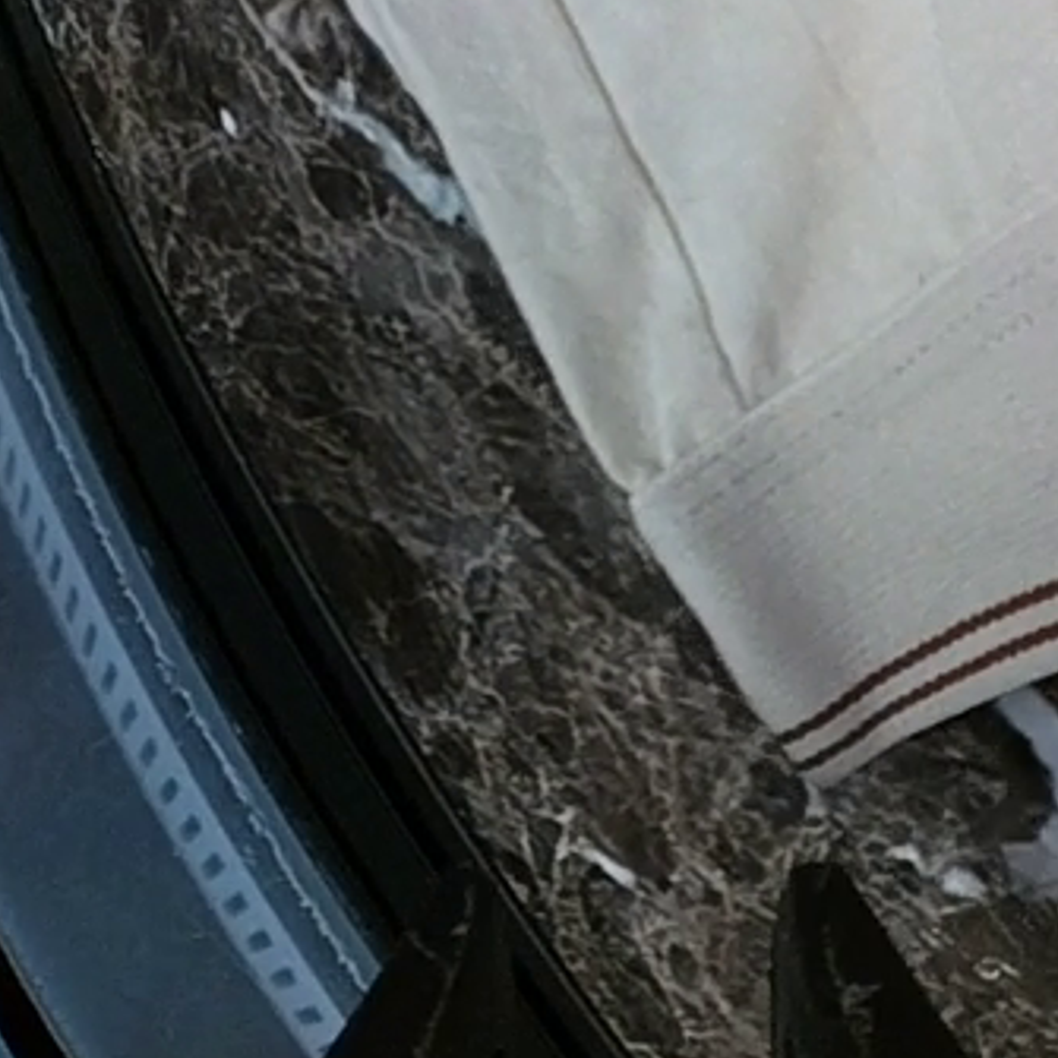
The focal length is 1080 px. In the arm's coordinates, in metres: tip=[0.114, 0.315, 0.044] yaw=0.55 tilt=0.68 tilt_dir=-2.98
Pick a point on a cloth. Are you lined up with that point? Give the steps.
Cloth: at (952, 219)
Going straight down, the gripper lands at: (825, 802)
Gap right in the image: about 0.015 m
Gap up in the image: about 0.068 m
Image right, in the arm's axes = (cos(yaw), sin(yaw)) = (cos(0.55), sin(0.55)) = (0.853, 0.523)
Image up, in the arm's axes = (-sin(yaw), cos(yaw)) = (-0.523, 0.853)
Move = gap right * image right + gap up * image up = 0.015 * (0.853, 0.523) + 0.068 * (-0.523, 0.853) = (-0.023, 0.066) m
Goal = tip + move = (0.114, 0.315) + (-0.023, 0.066) = (0.091, 0.381) m
Length of the move = sqrt((-0.023)^2 + 0.066^2) = 0.070 m
Lined up (within 0.02 m)? 0.070 >= 0.02, so no
